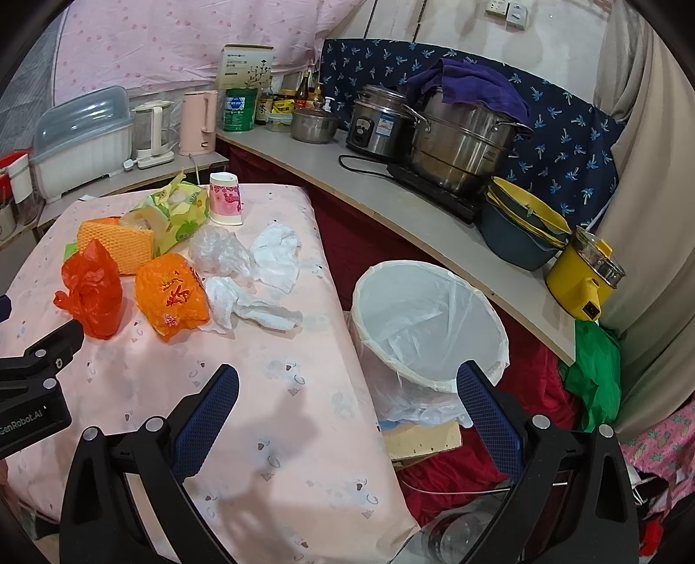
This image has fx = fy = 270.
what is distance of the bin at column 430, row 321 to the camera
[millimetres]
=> 503 millimetres
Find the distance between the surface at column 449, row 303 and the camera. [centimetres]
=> 46.8 centimetres
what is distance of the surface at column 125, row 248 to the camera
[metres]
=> 0.269 metres
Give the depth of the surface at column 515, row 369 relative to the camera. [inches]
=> 20.9 inches
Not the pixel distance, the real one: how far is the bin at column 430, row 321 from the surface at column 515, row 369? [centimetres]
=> 26.9 centimetres
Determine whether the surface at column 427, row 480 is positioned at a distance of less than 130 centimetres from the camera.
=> Yes
